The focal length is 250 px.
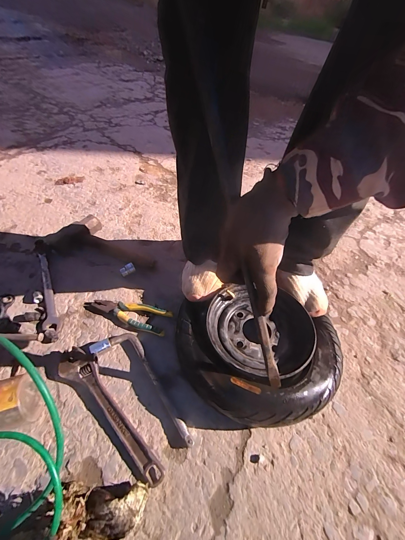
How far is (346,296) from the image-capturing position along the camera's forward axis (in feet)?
2.099

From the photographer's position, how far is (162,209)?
85.2cm

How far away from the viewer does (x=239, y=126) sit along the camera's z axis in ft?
1.400

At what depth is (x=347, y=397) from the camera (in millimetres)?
488

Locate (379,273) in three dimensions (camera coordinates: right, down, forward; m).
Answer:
(0.499, 0.009, 0.696)

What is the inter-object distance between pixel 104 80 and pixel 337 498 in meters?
2.520

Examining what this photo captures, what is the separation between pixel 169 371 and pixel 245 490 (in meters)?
0.223

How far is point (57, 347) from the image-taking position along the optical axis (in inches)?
20.90

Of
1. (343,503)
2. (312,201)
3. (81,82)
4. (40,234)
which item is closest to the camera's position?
(312,201)

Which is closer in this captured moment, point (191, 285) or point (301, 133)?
point (301, 133)

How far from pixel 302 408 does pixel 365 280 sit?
440 millimetres

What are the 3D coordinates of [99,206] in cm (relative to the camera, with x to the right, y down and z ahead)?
(-35.6, -22.1, 85.3)

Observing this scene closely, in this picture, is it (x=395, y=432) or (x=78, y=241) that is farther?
(x=78, y=241)

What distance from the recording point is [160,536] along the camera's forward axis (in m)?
0.354

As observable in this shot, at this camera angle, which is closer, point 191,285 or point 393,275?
point 191,285

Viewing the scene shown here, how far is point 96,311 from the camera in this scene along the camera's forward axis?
1.987 feet

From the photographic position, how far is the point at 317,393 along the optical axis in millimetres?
413

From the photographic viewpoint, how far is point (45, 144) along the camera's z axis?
1129 millimetres

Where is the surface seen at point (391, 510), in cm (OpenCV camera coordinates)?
(29.2, 37.3, 38.1)

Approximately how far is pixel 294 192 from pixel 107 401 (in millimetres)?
462

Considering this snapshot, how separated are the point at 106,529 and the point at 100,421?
0.147 metres

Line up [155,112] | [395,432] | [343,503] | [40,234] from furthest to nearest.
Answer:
[155,112]
[40,234]
[395,432]
[343,503]

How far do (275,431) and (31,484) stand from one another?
1.330ft
